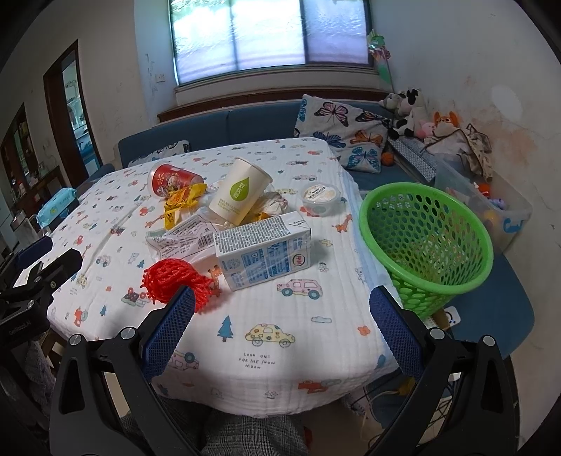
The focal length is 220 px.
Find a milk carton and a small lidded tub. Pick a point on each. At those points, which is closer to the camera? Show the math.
Milk carton: pixel (262, 250), depth ≈ 23.2 cm
Small lidded tub: pixel (321, 196), depth ≈ 35.1 cm
Comparison: 23.2 < 35.1
Answer: milk carton
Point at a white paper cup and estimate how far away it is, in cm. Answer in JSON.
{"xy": [240, 194], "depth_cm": 28.5}
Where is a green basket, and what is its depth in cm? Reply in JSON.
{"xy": [425, 245], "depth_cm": 44.3}
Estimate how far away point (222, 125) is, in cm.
135.1
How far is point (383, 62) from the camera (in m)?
1.16
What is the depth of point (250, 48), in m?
1.58
